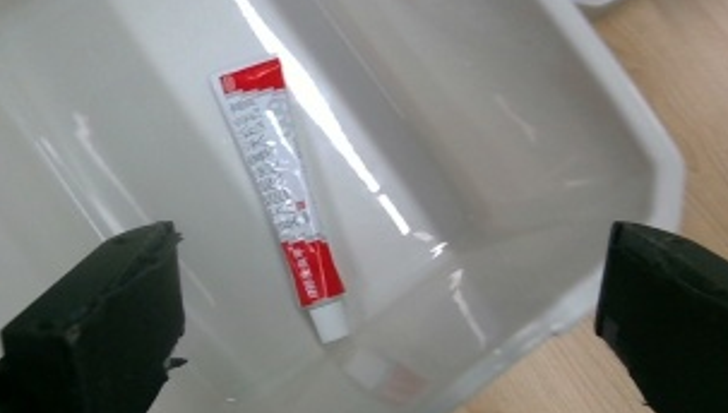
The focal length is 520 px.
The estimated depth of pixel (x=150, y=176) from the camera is 24.4 centimetres.
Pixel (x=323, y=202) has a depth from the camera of 25.0 centimetres.
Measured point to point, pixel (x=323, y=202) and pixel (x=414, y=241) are 4.7 centimetres apart.
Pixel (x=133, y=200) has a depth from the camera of 24.2 centimetres.
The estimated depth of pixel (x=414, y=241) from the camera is 25.1 centimetres.
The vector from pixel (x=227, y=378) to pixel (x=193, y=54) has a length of 15.5 centimetres.
